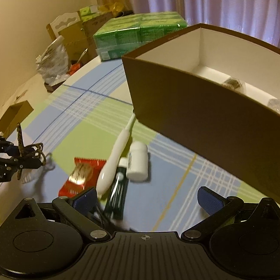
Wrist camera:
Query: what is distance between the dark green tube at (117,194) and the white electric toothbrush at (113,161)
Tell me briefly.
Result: Around 0.042m, point to point.
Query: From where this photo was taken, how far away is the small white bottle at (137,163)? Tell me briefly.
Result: Somewhere near 0.195m.
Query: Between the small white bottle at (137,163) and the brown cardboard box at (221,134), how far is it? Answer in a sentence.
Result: It's about 0.104m.
